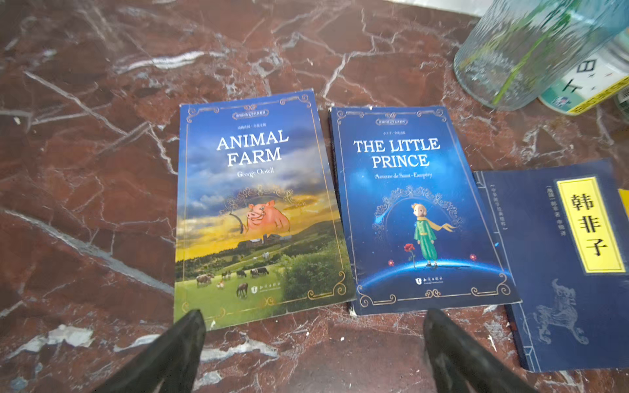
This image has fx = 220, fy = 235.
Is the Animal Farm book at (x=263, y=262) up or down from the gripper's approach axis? Down.
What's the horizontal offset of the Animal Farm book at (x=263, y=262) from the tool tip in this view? Left: 4.4 cm.
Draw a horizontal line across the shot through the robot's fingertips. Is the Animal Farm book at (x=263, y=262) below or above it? Above.
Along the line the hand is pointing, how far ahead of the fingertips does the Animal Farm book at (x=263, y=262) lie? 8.4 cm.
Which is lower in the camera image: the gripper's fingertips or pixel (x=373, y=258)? The gripper's fingertips.
